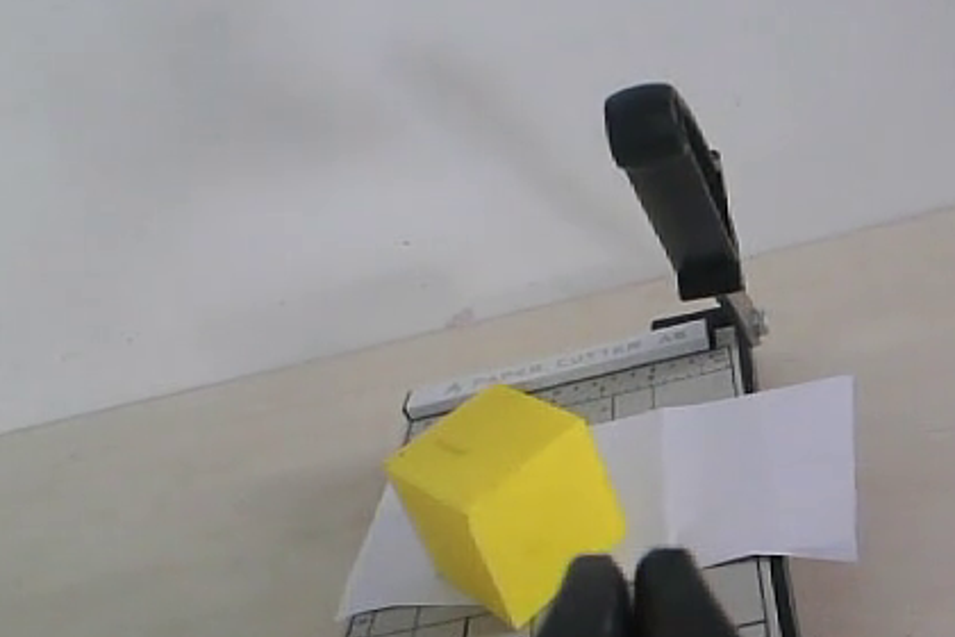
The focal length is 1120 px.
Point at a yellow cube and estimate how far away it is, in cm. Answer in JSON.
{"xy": [505, 492], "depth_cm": 40.8}
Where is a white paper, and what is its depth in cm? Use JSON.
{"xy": [744, 476], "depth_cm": 46.4}
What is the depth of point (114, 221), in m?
0.697
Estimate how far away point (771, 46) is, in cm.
61.9
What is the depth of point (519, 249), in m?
0.699
